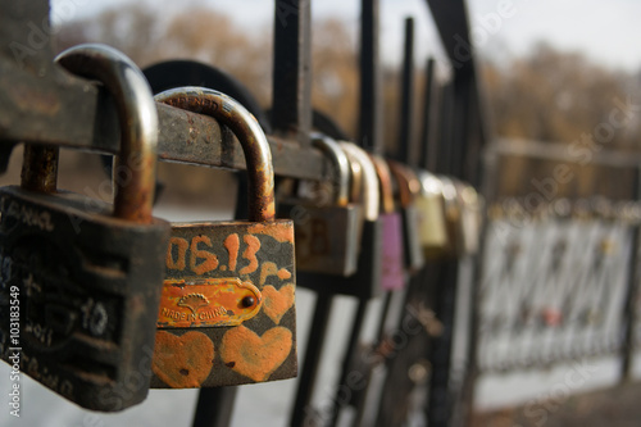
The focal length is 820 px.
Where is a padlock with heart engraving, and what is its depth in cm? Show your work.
Location: (228, 277)
Opposite edges: (223, 385), (233, 100)
Apparent span = sqrt((233 - 223)^2 + (385 - 100)^2) = 285 px
Physical span: about 9.0 cm
Depth = focal length * physical span / apparent span = 820 * 9.0 / 285 = 25.9 cm
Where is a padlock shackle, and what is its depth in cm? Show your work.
Location: (130, 122)
Opposite edges: (103, 45), (150, 221)
Apparent span = sqrt((150 - 103)^2 + (221 - 45)^2) = 182 px
Physical span: about 4.7 cm
Depth = focal length * physical span / apparent span = 820 * 4.7 / 182 = 21.2 cm
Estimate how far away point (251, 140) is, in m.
0.263
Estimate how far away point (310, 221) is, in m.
0.359
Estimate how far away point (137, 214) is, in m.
0.214
